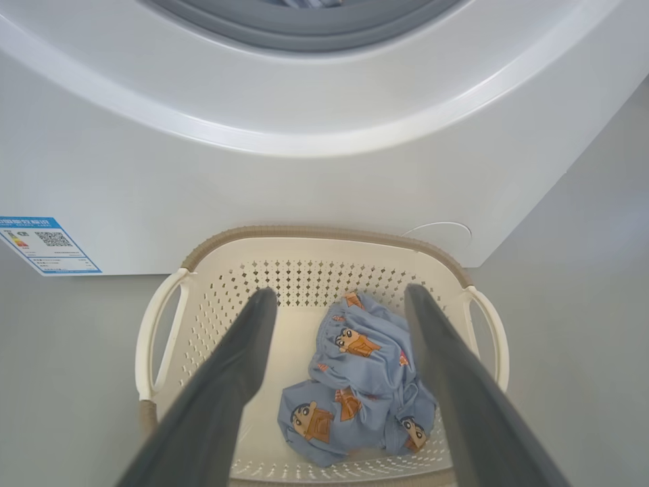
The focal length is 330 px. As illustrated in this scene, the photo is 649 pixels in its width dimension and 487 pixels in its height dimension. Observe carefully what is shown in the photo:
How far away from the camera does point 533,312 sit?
0.477m

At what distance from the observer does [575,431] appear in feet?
1.277

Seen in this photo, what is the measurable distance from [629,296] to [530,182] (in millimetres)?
370

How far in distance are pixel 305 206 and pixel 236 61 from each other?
0.147 metres

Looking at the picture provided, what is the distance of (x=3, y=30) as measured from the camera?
0.636 ft

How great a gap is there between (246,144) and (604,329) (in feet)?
1.854

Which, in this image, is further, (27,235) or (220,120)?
(27,235)

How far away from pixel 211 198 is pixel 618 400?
0.568 metres

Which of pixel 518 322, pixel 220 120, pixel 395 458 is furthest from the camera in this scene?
pixel 518 322

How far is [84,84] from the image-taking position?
225 mm

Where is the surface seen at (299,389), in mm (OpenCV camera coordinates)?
(-27, 159, 371)

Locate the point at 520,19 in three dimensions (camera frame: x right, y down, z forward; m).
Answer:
(0.134, -0.154, 0.213)

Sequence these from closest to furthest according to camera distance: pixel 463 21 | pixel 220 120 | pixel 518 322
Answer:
pixel 463 21, pixel 220 120, pixel 518 322

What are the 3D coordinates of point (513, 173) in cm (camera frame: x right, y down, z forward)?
(18.9, -7.0, 32.2)

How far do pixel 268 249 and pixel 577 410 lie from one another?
1.432 ft

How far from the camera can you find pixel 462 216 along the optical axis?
0.379 m

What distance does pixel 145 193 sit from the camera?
30.5 centimetres

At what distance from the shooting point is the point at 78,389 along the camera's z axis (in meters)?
0.364

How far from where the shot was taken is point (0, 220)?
12.62 inches

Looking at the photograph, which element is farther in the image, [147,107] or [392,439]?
[392,439]

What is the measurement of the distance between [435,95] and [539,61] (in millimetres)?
77

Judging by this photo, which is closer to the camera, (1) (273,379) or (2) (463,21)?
(2) (463,21)

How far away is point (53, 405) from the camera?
352 mm
